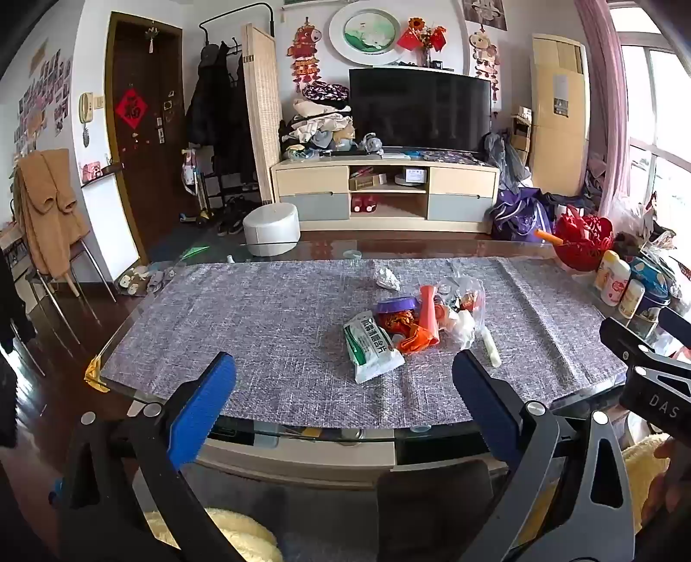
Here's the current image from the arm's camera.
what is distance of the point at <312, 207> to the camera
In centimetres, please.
It's 168.1 cm away.

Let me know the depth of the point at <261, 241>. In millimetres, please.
About 1342 mm from the camera.

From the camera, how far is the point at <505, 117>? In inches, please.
That's 63.8 in.

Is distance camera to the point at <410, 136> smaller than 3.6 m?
yes

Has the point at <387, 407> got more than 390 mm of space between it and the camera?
no

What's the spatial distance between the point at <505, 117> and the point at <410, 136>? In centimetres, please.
It comes to 90.9 cm.

